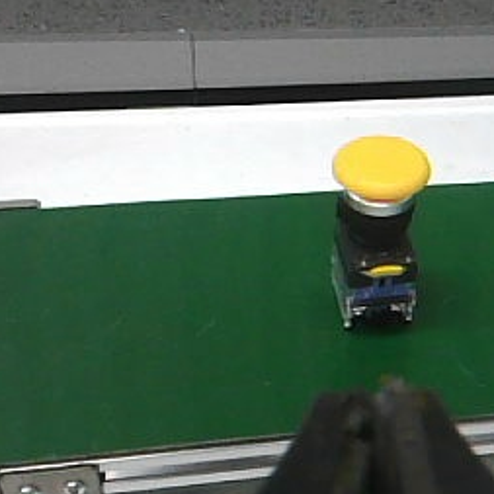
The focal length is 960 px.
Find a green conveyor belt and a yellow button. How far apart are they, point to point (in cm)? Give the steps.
Green conveyor belt: pixel (28, 334), depth ≈ 38.7 cm
Yellow button: pixel (379, 168), depth ≈ 37.0 cm
Gap in the image plane ≈ 15.6 cm
Depth gap = 38.7 - 37.0 = 1.7 cm
Total distance = sqrt(gap in the image plane^2 + depth gap^2) = sqrt(15.6^2 + 1.7^2) = 15.7 cm
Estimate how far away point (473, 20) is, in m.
0.641
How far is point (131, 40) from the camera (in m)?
0.621
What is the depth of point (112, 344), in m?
0.385
